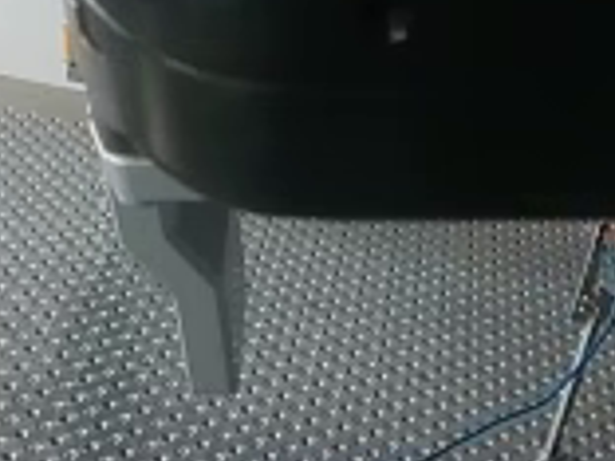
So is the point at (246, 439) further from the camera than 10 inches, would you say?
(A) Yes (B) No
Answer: (A) Yes
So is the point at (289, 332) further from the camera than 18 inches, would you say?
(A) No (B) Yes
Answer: (B) Yes
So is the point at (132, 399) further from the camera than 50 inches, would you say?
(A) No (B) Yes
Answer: (A) No
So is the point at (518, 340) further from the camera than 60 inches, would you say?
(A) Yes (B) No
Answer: (B) No
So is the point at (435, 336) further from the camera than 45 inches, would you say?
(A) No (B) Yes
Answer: (A) No
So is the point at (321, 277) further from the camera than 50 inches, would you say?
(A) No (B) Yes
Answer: (A) No
